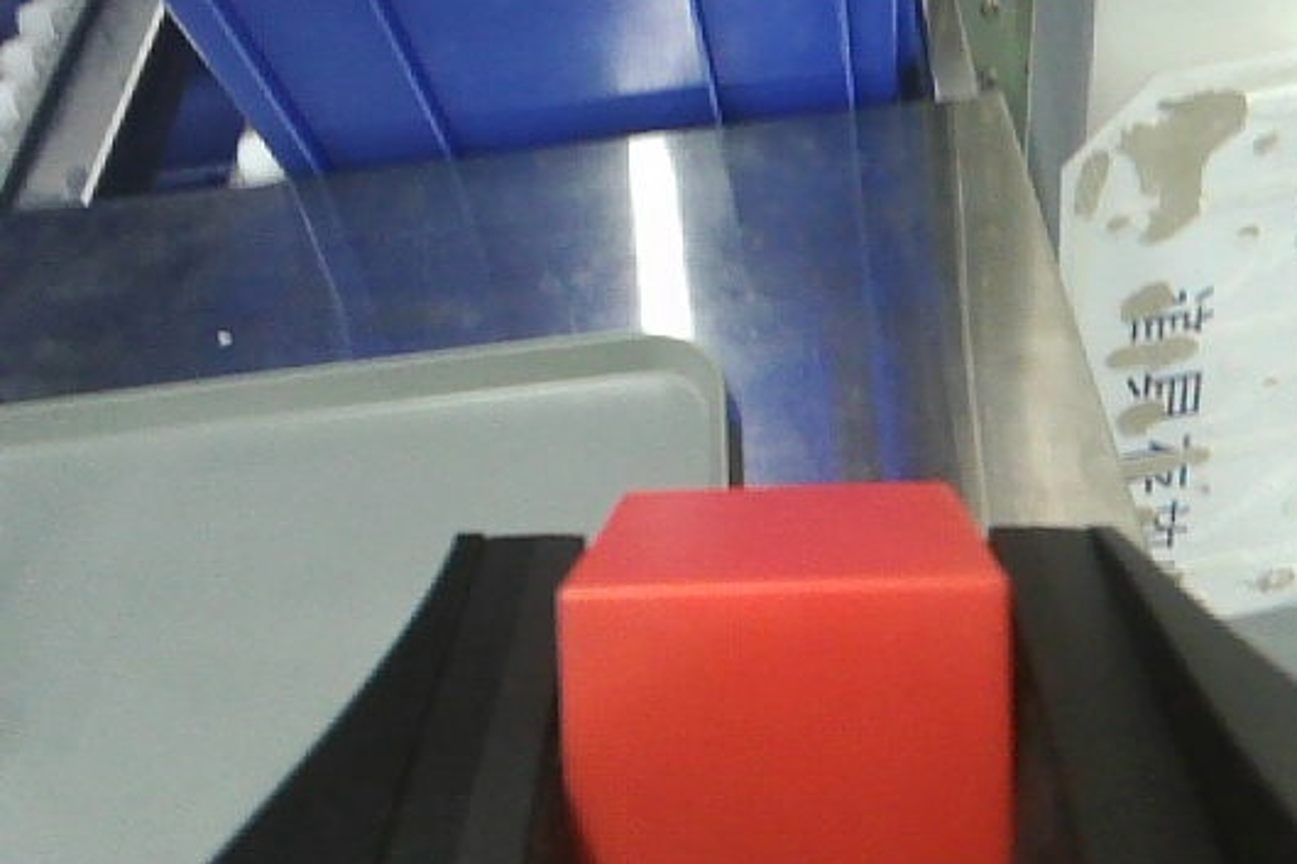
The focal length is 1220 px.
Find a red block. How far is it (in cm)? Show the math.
Position in the image: (784, 679)
Endpoints: (558, 708), (1016, 694)
Apparent span = √((1016 - 558)² + (708 - 694)²) = 458 px
Physical span ≈ 3.5 cm
Depth = focal length × physical span / apparent span = 1220 × 3.5 / 458 = 9.3 cm
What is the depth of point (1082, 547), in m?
0.112
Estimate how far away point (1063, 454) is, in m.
0.408
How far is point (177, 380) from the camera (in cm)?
47.4
